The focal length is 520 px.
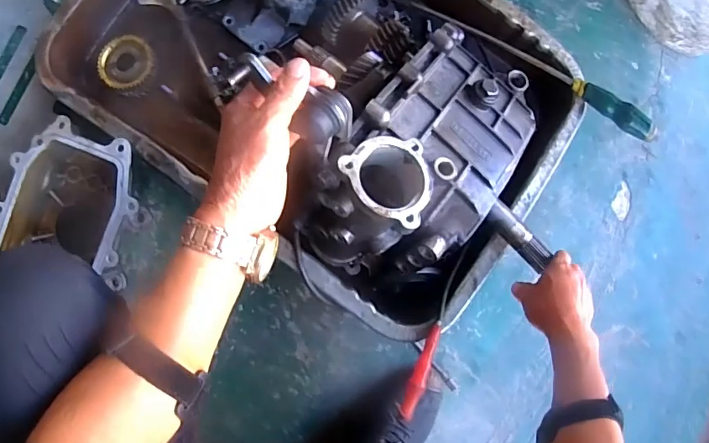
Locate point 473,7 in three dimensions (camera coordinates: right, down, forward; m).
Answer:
(0.169, -0.279, 0.631)

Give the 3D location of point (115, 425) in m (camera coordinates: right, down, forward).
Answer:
(-0.141, 0.125, 0.271)

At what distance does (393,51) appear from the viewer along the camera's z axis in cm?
61.1

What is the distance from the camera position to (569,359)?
0.424 metres

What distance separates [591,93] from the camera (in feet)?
1.966

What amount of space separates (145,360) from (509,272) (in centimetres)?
56.0

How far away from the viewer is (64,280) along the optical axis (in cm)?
29.9

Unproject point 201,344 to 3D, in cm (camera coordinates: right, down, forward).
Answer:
(-10.0, 8.2, 32.4)

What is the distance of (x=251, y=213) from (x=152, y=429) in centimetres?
15.9

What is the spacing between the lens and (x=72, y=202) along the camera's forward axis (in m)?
0.625

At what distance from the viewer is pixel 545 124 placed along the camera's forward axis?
2.150 feet

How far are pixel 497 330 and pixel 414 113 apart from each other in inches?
14.14

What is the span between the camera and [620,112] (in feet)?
1.883

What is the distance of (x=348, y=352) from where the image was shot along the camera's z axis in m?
0.688

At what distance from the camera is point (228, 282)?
33.9 centimetres
